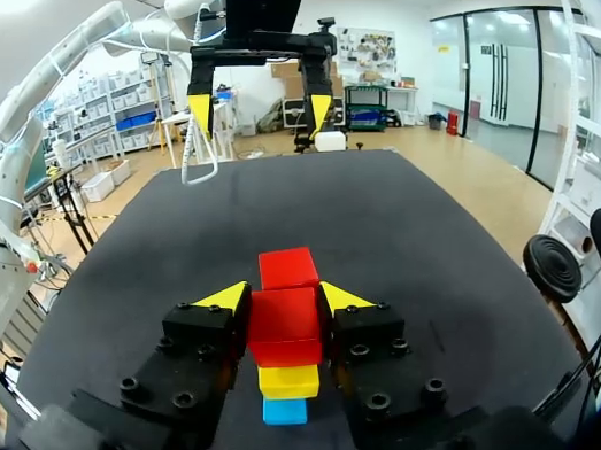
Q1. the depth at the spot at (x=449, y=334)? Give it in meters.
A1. About 0.19 meters from the camera.

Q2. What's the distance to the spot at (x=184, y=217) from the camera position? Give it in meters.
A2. 0.40 meters from the camera.

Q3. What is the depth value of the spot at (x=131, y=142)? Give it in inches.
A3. Approximately 143 inches.

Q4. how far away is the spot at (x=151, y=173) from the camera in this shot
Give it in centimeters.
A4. Looks like 268 centimeters.

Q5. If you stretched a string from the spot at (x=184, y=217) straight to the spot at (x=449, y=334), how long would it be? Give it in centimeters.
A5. That's roughly 43 centimeters.

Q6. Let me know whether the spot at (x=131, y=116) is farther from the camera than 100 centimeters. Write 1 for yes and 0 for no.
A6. 1

